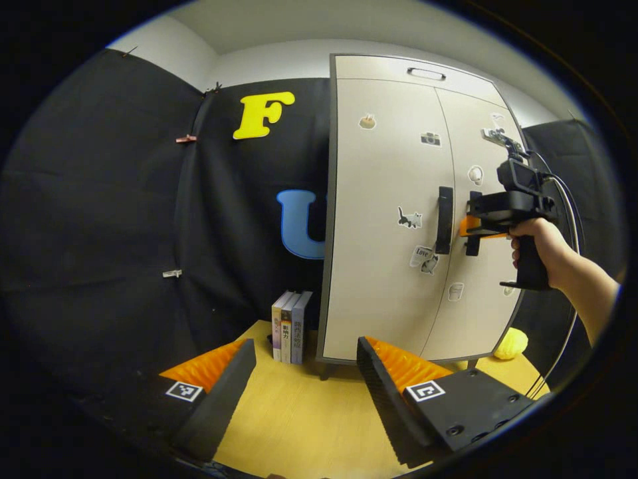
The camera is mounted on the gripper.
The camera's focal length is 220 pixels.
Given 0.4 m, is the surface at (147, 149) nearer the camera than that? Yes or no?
No.
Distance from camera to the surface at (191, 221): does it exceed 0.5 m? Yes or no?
Yes.
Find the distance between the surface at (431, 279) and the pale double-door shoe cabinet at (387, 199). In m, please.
About 0.214 m, straight-line.
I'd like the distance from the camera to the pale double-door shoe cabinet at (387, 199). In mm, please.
406 mm or so.
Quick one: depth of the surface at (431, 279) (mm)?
Around 406 mm.
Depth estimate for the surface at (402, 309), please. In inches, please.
Maybe 16.8 in.
